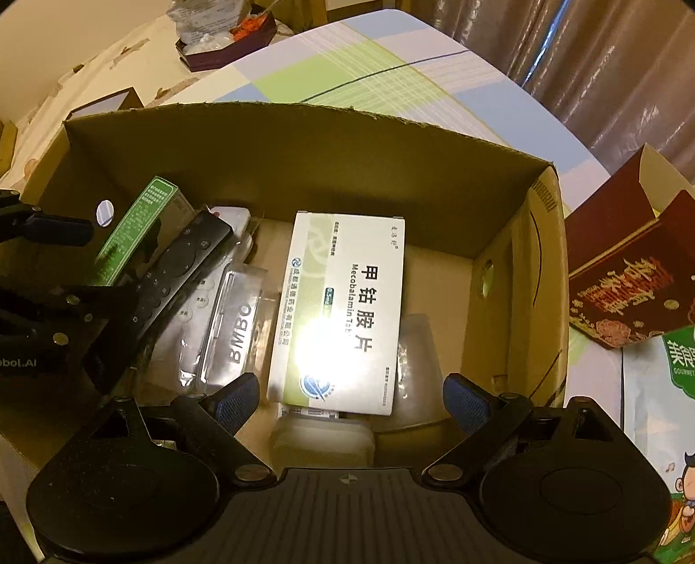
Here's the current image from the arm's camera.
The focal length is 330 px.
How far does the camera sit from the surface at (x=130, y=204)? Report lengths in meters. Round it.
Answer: Somewhere near 0.27 m.
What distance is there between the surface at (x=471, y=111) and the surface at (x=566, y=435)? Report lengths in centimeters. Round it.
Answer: Looks like 35 cm.
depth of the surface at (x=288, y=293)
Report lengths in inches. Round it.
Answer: Maybe 8 in.
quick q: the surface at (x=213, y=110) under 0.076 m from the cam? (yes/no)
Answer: no
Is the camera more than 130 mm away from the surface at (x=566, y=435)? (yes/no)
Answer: no
